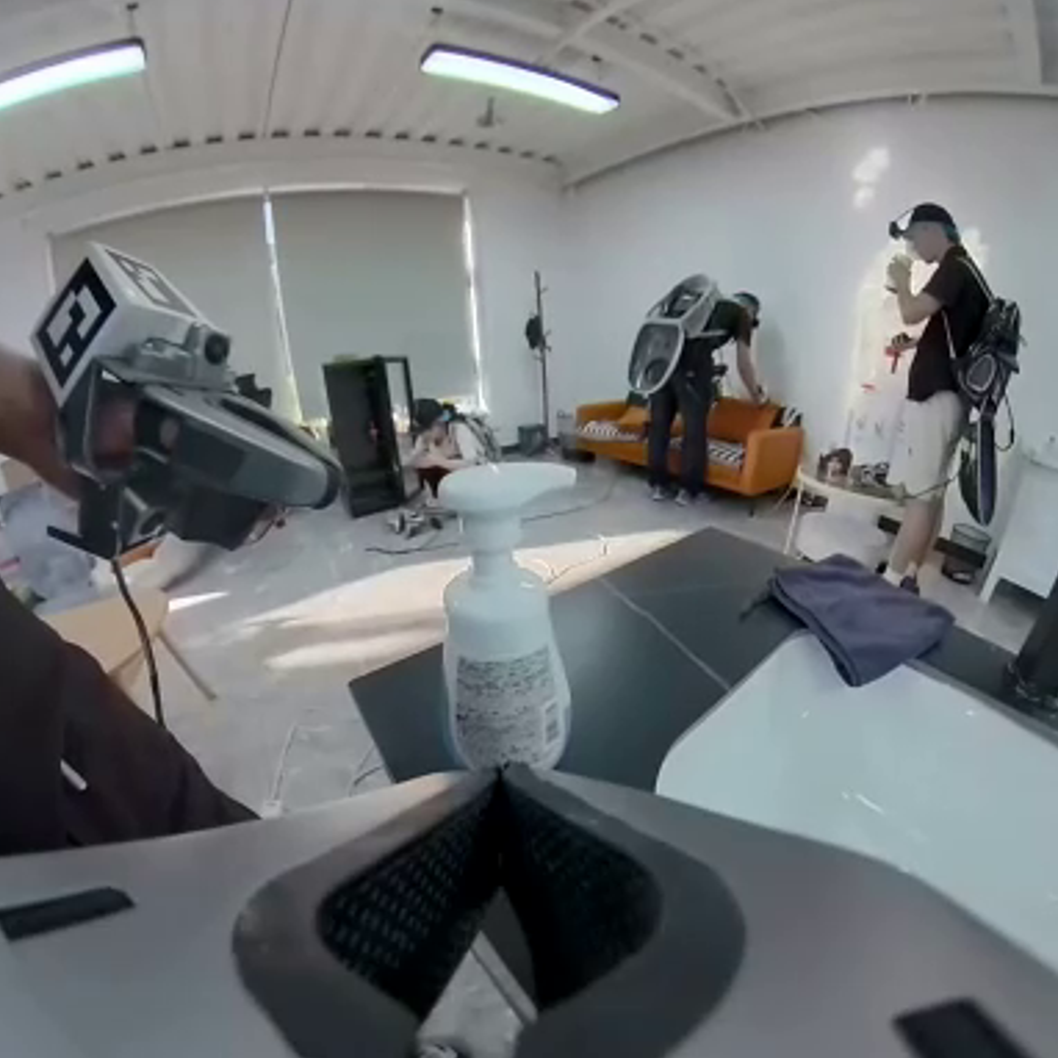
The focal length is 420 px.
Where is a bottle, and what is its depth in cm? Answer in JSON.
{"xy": [505, 621], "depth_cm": 16.8}
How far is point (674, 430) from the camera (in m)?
2.820
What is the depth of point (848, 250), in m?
1.793
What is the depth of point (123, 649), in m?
0.866
